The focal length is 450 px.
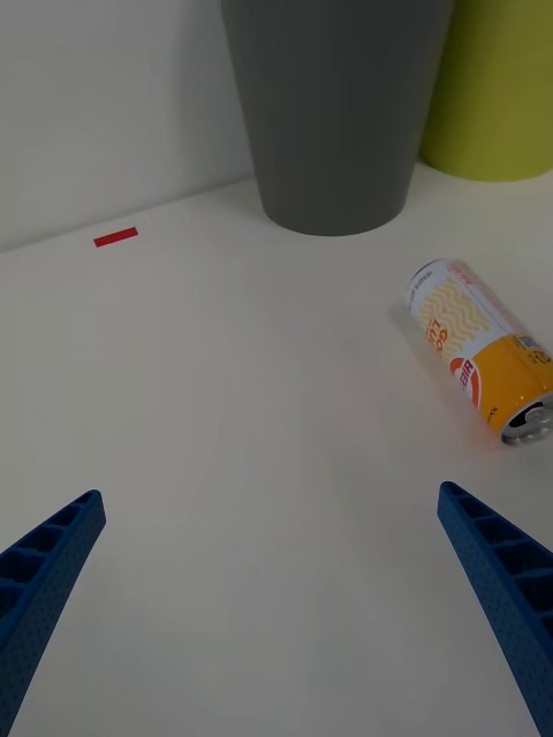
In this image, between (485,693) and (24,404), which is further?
(24,404)

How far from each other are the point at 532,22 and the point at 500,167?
0.432 feet

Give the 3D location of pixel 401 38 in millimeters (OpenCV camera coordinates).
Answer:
(90, -236, 318)

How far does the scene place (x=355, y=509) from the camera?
0.847 feet

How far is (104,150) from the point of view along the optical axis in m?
0.458

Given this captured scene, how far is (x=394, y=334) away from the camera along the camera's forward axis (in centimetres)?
34.9

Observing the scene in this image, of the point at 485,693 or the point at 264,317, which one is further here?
the point at 264,317

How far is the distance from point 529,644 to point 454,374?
0.761 feet

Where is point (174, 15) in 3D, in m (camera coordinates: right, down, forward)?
(-0.091, -0.324, 0.408)

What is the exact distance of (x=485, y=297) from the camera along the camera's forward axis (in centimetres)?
29.5

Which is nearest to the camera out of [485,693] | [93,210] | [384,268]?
[485,693]

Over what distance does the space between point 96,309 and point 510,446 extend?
1.133ft

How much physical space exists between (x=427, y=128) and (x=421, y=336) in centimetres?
30.2

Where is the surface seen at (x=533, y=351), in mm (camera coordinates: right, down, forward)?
(150, -11, 261)

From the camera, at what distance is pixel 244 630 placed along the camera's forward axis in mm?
221

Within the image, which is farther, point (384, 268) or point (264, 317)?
point (384, 268)

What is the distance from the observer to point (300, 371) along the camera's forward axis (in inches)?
13.06

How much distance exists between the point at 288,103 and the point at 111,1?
186mm

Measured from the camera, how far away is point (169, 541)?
25.4cm

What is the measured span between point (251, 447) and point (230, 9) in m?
0.321

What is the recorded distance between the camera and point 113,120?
0.443 metres

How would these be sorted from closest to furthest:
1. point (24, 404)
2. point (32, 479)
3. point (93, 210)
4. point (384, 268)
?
point (32, 479)
point (24, 404)
point (384, 268)
point (93, 210)

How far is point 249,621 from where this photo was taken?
0.734 ft
